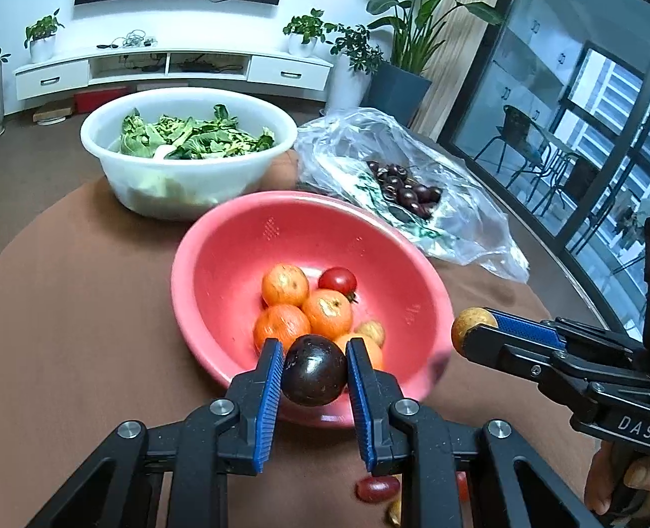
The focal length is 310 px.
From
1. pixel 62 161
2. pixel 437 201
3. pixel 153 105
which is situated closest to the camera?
pixel 153 105

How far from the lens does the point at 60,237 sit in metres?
0.22

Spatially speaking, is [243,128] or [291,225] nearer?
[291,225]

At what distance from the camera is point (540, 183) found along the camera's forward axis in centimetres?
225.0

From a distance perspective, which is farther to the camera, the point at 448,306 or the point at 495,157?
the point at 495,157

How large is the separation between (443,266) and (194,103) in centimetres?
38.5

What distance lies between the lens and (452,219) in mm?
355

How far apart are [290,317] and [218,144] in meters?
0.21

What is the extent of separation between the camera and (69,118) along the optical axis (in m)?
1.26

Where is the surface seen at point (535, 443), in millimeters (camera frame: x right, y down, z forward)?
(210, 174, 213)

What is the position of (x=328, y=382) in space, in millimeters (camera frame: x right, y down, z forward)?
(2, 45, 111)

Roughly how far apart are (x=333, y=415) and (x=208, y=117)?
0.38 m

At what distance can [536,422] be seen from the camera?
9.13 inches

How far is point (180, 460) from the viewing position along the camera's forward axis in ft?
0.18

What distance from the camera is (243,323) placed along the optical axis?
0.22 m

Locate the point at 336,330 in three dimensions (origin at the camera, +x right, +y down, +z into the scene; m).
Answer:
(0.008, 0.046, 0.211)

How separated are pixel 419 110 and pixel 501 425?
2754mm

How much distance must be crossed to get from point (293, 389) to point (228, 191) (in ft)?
0.66

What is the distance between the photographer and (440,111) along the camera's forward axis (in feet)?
7.53

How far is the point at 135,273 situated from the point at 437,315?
24.5 centimetres

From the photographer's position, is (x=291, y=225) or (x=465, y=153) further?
(x=465, y=153)

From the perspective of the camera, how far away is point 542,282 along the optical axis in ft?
4.90

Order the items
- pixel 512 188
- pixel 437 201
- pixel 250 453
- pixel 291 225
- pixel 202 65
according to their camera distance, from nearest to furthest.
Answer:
pixel 250 453
pixel 291 225
pixel 437 201
pixel 202 65
pixel 512 188
